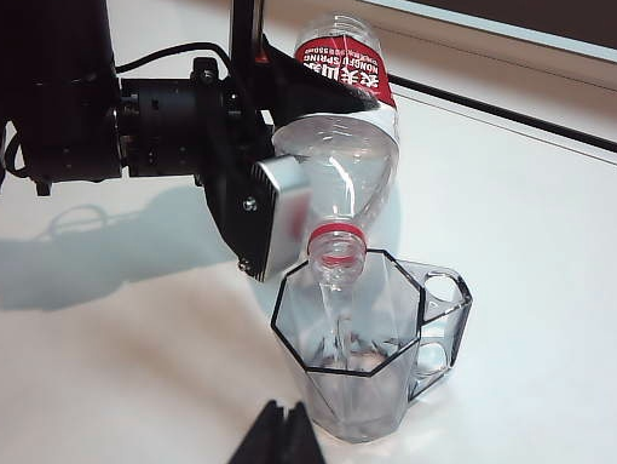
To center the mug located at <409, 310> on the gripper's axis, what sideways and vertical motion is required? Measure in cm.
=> right 4.5 cm; down 12.9 cm
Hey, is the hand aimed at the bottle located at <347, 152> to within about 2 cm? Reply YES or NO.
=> NO
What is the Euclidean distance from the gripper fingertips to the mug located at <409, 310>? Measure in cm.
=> 22.2 cm
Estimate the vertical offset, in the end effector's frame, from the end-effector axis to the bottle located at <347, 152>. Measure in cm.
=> down 4.0 cm
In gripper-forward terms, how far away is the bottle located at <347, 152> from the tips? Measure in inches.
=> 7.6 in
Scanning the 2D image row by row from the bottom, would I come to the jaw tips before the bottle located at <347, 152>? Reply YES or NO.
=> YES
